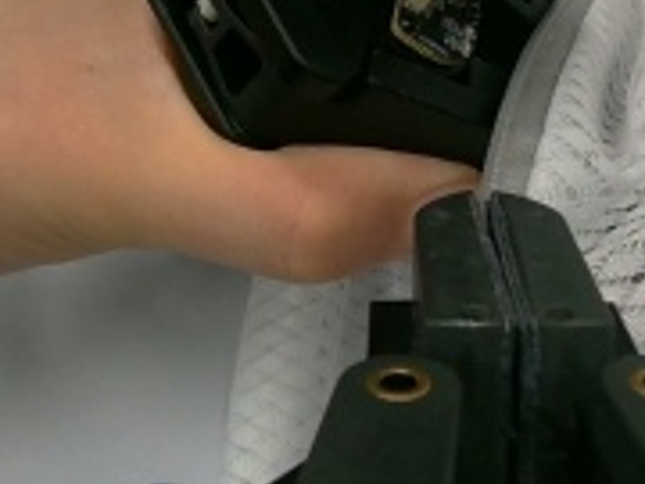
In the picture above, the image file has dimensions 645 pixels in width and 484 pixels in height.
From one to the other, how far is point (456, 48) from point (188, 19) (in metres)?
0.042

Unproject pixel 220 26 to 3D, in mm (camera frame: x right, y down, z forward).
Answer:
(-15, -32, 117)

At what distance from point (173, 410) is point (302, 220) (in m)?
0.104

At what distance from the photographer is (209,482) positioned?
194mm

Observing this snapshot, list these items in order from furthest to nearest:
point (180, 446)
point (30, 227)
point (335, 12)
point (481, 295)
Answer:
point (180, 446) → point (30, 227) → point (335, 12) → point (481, 295)

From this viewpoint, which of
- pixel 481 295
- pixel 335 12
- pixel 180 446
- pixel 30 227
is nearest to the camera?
pixel 481 295

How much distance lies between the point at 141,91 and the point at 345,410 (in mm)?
78

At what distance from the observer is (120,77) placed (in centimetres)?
12.9

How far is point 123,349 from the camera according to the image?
0.217 m

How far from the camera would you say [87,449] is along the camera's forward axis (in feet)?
0.674

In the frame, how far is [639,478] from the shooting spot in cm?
5.9

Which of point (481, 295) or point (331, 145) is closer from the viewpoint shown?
point (481, 295)

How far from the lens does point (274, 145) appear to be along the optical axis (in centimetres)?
12.3

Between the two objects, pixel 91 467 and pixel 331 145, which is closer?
pixel 331 145

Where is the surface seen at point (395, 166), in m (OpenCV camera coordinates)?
(0.012, -0.012, 0.124)

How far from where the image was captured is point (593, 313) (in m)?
0.078

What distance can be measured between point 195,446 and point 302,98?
11.6 centimetres

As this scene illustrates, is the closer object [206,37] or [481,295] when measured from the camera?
[481,295]

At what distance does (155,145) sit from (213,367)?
0.098 meters

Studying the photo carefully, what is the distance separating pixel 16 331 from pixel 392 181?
144 millimetres

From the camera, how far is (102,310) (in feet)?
0.736

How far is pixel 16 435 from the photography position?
212 millimetres

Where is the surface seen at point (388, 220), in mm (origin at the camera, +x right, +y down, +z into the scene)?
(11, -4, 124)
